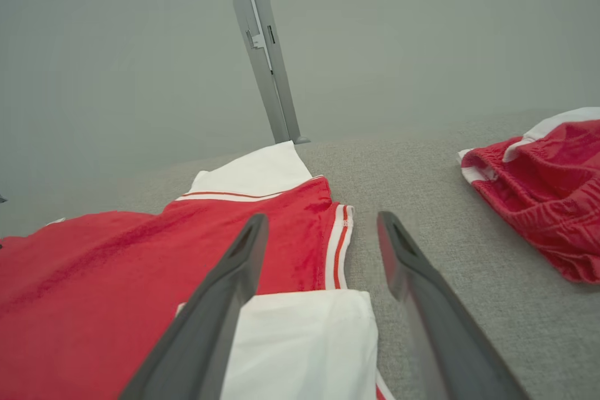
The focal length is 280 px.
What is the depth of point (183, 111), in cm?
69.0
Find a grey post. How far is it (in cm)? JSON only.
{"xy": [268, 72], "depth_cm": 63.5}
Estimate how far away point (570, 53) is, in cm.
57.0
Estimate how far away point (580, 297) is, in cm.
15.1
